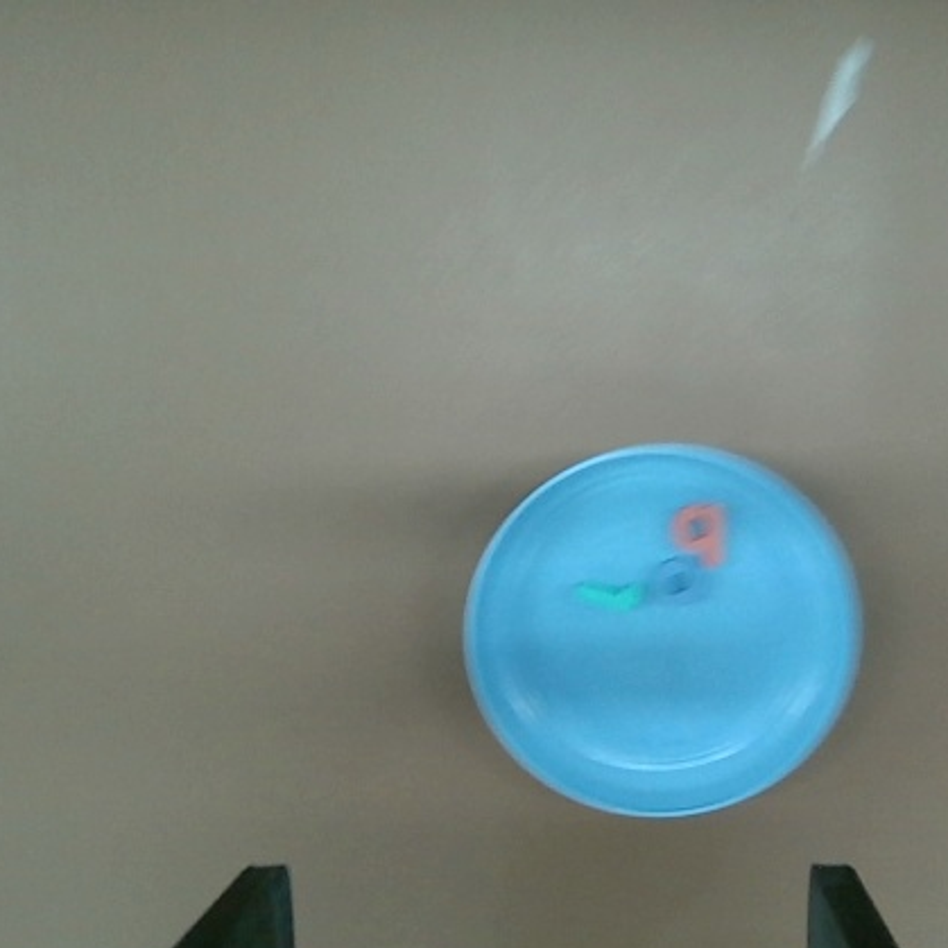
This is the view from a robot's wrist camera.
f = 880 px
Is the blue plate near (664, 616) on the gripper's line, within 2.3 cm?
no
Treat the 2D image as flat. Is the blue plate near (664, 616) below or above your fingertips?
above
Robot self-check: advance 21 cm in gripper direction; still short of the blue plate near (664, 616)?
yes
